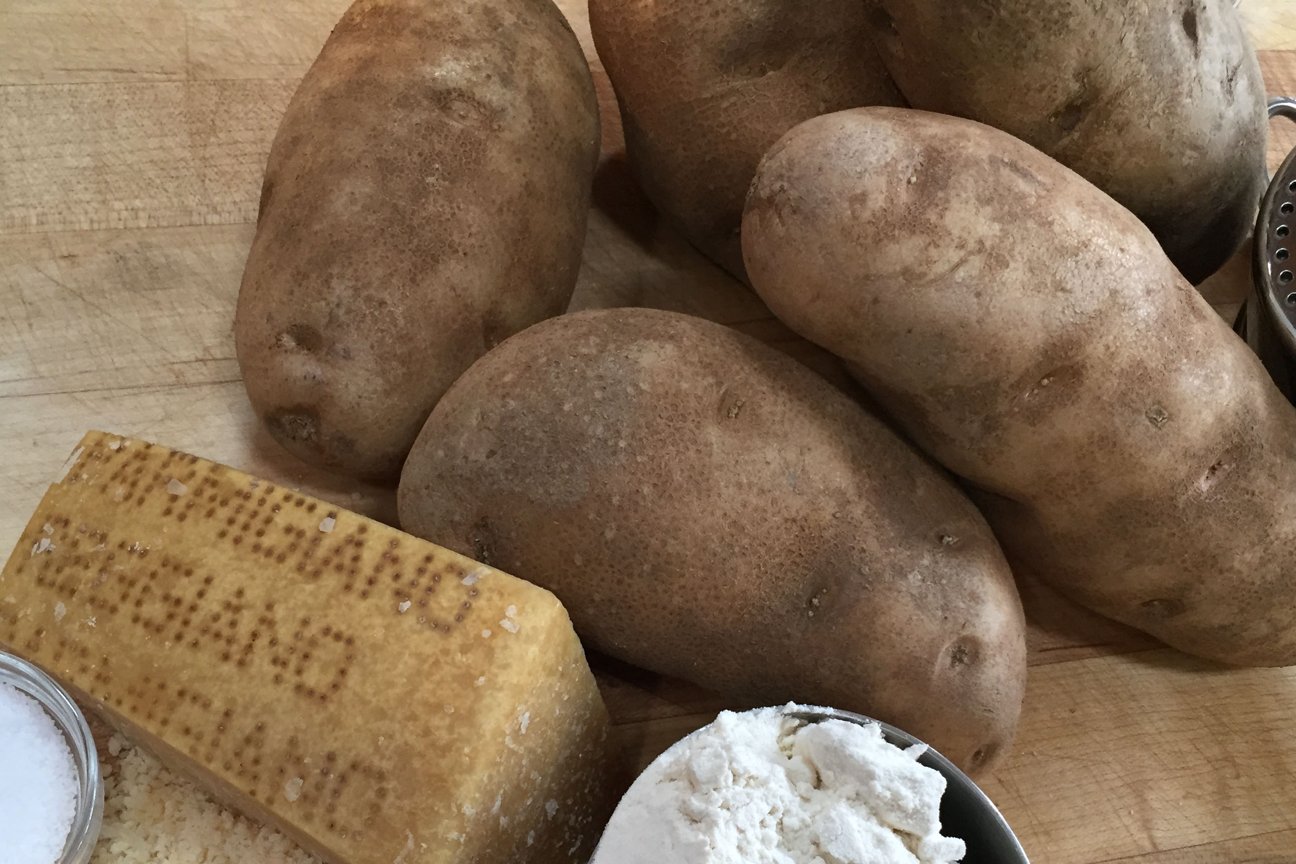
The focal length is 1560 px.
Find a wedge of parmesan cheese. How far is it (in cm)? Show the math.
Pixel: (326, 684)
Endpoints: (41, 506), (588, 852)
Apparent span = sqrt((588 - 41)^2 + (852 - 506)^2) = 647 px
Actual span: about 11.4 cm
Depth = focal length * actual span / apparent span = 1560 * 11.4 / 647 = 27.5 cm
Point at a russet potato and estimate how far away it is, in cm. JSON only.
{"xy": [1069, 385], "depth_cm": 28.6}
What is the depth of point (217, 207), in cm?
34.2
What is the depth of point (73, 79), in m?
0.348
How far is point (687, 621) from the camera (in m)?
0.295
